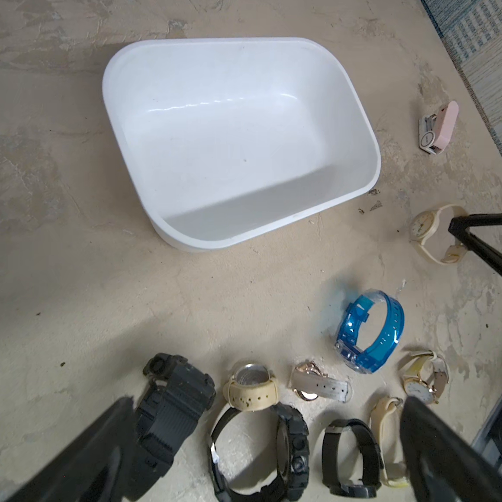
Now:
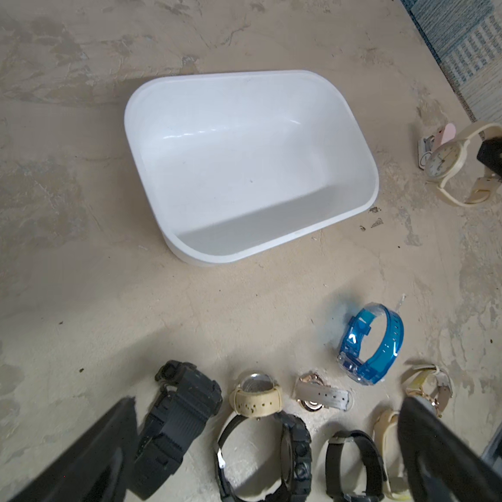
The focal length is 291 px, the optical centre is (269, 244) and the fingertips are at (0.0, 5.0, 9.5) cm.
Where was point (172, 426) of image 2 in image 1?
[162, 425]
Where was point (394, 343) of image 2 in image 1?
[394, 331]
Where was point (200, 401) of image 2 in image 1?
[191, 397]
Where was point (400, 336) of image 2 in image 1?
[400, 323]
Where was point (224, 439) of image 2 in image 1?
[218, 432]
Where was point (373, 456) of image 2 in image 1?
[370, 444]
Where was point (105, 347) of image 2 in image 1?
[89, 339]
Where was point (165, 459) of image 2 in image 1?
[153, 461]
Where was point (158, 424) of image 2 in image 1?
[147, 420]
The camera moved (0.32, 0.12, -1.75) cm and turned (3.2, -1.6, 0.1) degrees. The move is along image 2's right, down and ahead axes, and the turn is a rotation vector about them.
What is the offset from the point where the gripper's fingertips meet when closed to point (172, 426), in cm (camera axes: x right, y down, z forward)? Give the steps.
Same point in image 1: (162, 425)
Lens distortion: small
With the camera's turn undone = (162, 425) rotated by (-3.2, 1.6, -0.1) degrees = (168, 447)
Shift in y = 447 - 426 = 21 px
Pixels from centre = 447 - 244 = 203 px
Depth = (focal length · move down - pixels from centre · move ahead) / shift = (291 · 0.12 - 203 · (-1.75)) / 21 = (34.92 - (-355.25)) / 21 = 390.17 / 21 = 18.6 cm
Right of the camera ≈ -6.2 cm
Down from the camera ≈ 10.9 cm
Offset = (right, down, depth) - fingertips = (-6.2, 10.9, 18.6) - (0.0, 5.0, 9.5) = (-6.2, 5.9, 9.1) cm
If I closed now, would that point be between the fingertips? no
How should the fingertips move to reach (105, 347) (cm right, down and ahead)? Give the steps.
Same point in image 1: (89, 339)
Lens distortion: small
With the camera's turn undone = (89, 339) rotated by (-3.2, 1.6, -0.1) degrees = (97, 356)
Shift in y = 356 - 347 = 9 px, too small to triangulate
Depth by eye ≈ 23.4 cm
Right of the camera ≈ -13.1 cm
Down from the camera ≈ 7.8 cm
Offset = (right, down, depth) - fingertips = (-13.1, 7.8, 23.4) - (0.0, 5.0, 9.5) = (-13.1, 2.8, 13.9) cm
If I closed now, would that point be between the fingertips? no
